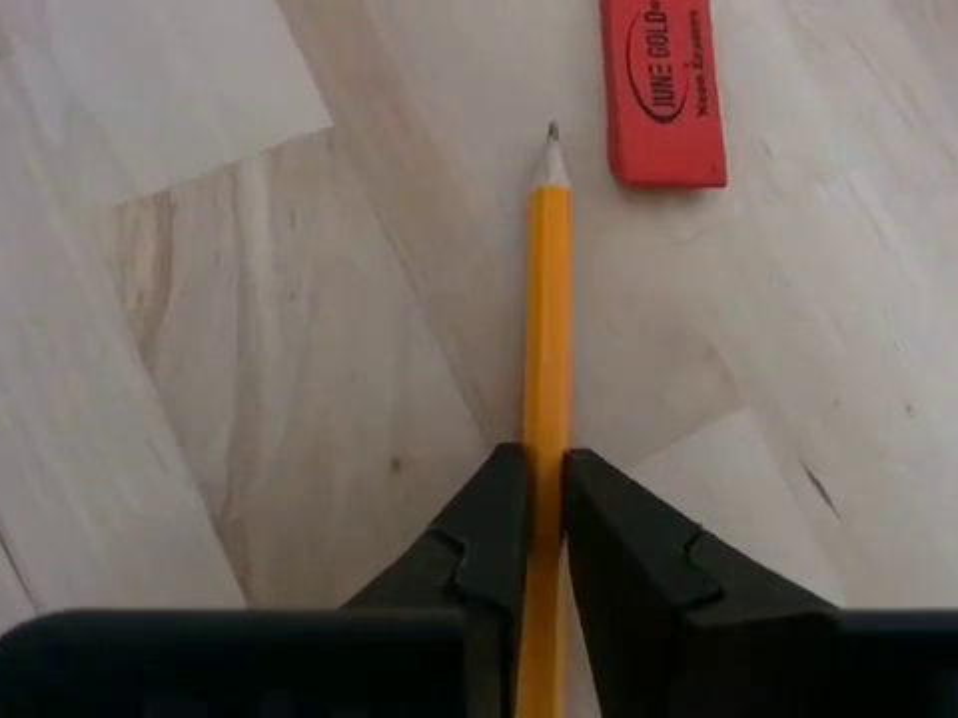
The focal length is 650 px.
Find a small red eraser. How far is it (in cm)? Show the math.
Location: (665, 140)
Opposite edges: (608, 96), (718, 90)
Span in the image = √((718 - 608)² + (96 - 90)²) = 110 px
Real span ≈ 2.0 cm
Distance from the camera = focal length · real span / span in the image = 650 · 2.0 / 110 = 11.8 cm
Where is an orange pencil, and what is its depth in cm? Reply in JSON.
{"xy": [545, 401], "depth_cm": 10.3}
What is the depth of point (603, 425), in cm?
10.7
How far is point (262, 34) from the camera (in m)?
0.11
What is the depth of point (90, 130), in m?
0.10
